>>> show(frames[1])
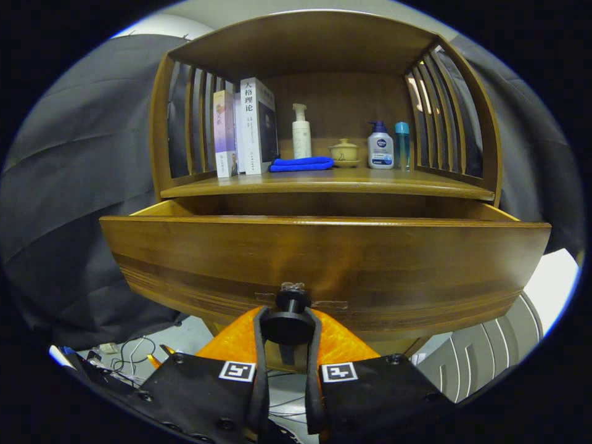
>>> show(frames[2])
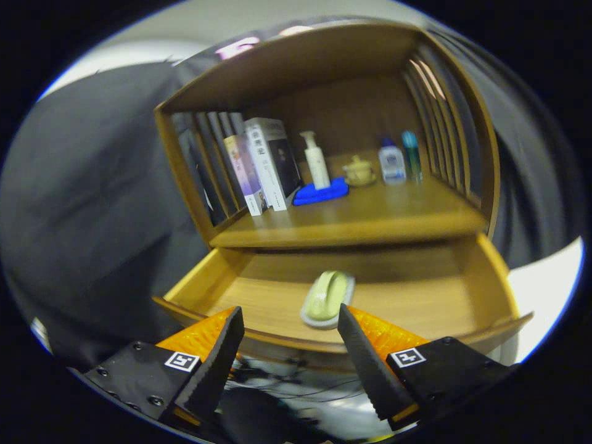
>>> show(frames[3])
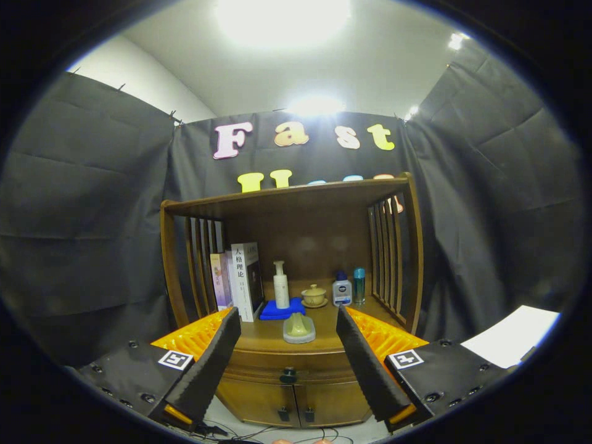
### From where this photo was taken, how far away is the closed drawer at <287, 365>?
It's 0.329 m away.

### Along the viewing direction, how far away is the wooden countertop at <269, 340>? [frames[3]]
About 0.402 m.

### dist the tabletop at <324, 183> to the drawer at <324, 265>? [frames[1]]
Looks like 0.139 m.

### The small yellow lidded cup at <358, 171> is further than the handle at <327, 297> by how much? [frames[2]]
About 0.194 m.

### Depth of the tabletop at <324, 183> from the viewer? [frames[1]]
0.240 m.

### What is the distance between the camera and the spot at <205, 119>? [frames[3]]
The camera is 1.389 m from the spot at <205, 119>.

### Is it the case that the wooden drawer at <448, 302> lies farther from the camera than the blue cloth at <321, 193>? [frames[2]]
No

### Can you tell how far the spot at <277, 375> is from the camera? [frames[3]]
I'd estimate 0.328 m.

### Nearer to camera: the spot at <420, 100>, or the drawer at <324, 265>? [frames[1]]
The drawer at <324, 265> is closest.

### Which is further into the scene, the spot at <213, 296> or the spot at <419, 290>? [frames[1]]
That would be the spot at <213, 296>.

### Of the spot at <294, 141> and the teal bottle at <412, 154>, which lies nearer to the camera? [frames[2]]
The teal bottle at <412, 154> is closer.

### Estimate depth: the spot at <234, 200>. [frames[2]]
Looks like 0.526 m.

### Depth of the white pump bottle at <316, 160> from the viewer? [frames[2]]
It's about 0.495 m away.

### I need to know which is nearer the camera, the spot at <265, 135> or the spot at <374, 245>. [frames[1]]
Closer: the spot at <374, 245>

